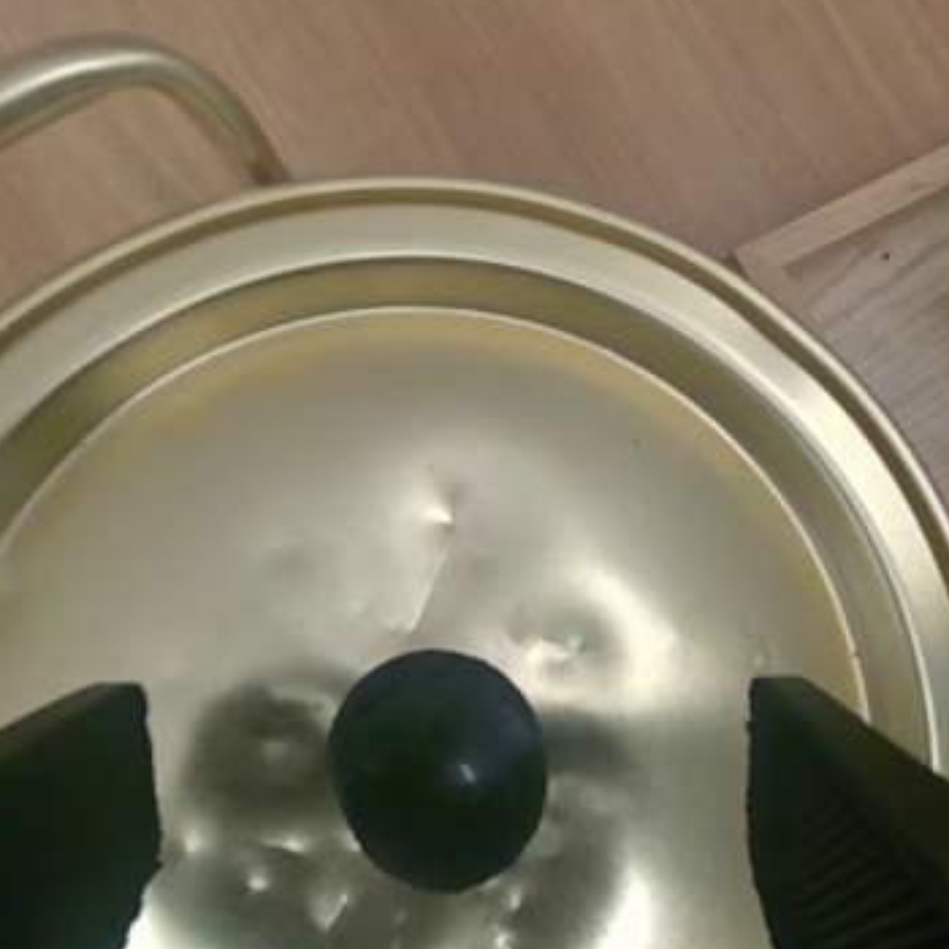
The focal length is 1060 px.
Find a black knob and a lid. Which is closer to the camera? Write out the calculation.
Black knob: pixel (437, 763), depth ≈ 11.8 cm
Lid: pixel (489, 465), depth ≈ 15.6 cm
Depths: 11.8 < 15.6
Answer: black knob
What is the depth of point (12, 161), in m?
0.226
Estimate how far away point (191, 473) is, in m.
0.151
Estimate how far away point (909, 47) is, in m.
0.272
